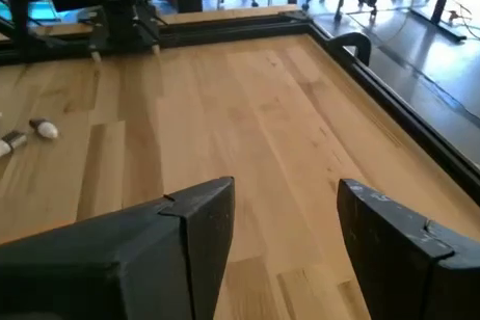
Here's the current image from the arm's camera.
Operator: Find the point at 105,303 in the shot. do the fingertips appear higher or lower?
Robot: Higher.
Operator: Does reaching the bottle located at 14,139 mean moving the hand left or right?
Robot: left
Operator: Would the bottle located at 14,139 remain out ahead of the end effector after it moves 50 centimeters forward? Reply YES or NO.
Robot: NO.
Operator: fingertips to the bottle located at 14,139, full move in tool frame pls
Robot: 31.5 centimeters left, 9.7 centimeters down, 28.7 centimeters forward.
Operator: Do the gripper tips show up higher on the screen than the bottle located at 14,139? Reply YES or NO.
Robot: NO.
